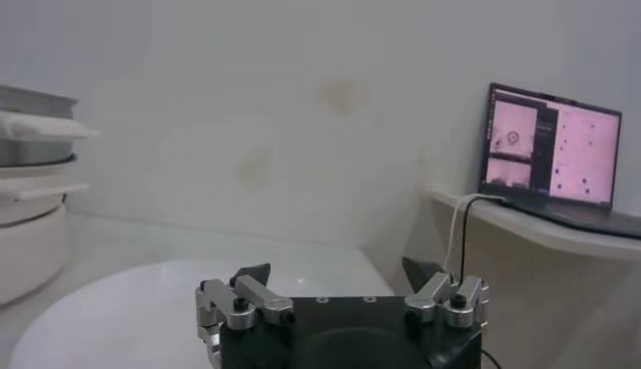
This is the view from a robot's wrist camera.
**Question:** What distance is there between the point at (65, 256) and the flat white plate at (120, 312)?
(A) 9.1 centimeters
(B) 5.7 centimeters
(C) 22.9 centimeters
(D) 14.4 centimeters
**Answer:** (D) 14.4 centimeters

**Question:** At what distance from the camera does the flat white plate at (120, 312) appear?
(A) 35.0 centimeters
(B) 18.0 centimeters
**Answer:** (A) 35.0 centimeters

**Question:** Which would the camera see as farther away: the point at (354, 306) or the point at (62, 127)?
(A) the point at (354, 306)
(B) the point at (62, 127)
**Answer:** (B) the point at (62, 127)

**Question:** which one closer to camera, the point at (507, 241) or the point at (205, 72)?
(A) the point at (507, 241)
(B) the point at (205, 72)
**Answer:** (B) the point at (205, 72)

